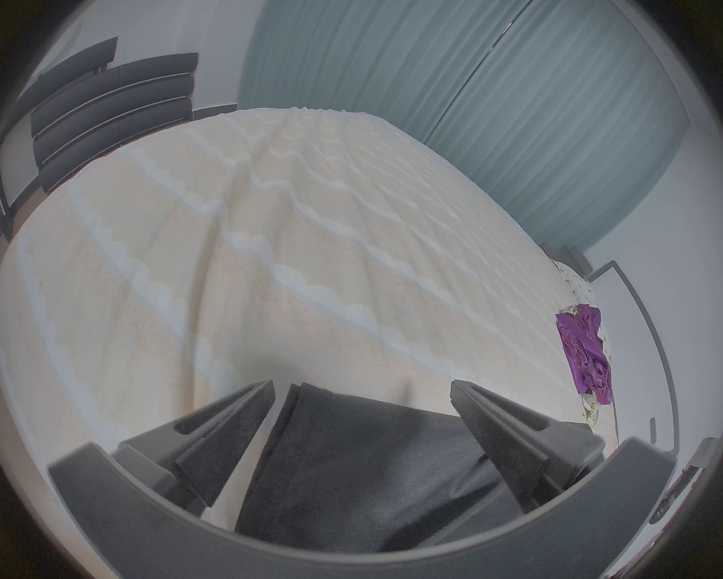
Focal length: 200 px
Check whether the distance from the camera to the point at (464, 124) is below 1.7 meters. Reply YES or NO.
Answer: YES.
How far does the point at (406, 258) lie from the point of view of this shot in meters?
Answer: ~0.202 meters.
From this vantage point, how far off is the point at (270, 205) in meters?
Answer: ~0.157 meters.
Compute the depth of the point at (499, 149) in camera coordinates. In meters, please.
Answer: ~0.956 meters.
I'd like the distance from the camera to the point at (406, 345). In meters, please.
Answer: ~0.144 meters.
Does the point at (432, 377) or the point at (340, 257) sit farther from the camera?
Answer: The point at (340, 257).
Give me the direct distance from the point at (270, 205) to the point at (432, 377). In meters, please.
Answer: ~0.198 meters.
